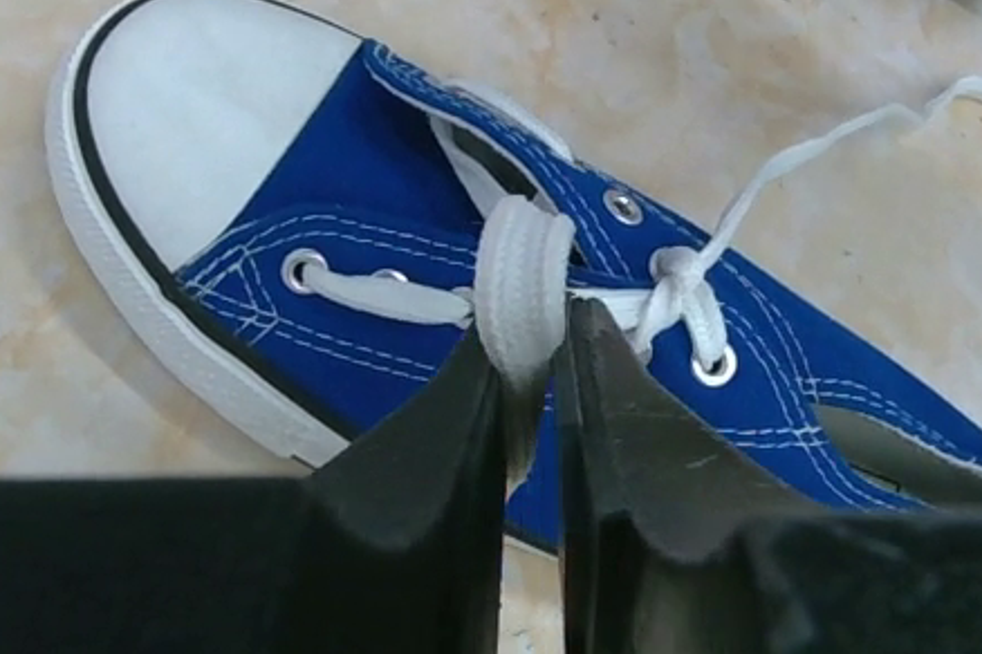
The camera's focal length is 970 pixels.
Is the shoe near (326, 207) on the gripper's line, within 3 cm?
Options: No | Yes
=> No
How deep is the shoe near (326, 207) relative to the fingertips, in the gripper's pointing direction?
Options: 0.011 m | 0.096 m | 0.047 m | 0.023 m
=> 0.047 m
